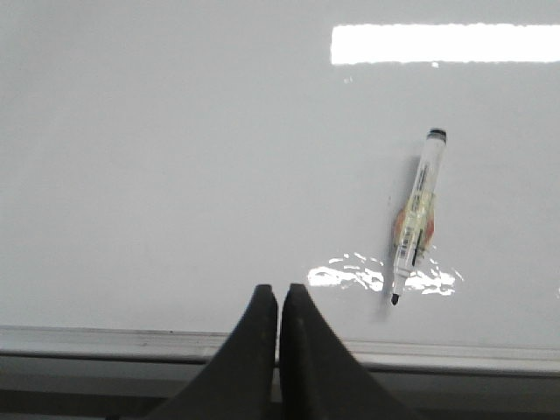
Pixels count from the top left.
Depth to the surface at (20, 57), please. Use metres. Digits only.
0.385
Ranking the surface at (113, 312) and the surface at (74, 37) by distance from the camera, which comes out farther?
surface at (74, 37)
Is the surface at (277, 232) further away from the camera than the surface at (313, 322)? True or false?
true
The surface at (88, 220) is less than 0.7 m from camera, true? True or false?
true
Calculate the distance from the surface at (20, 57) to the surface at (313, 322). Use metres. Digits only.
0.404
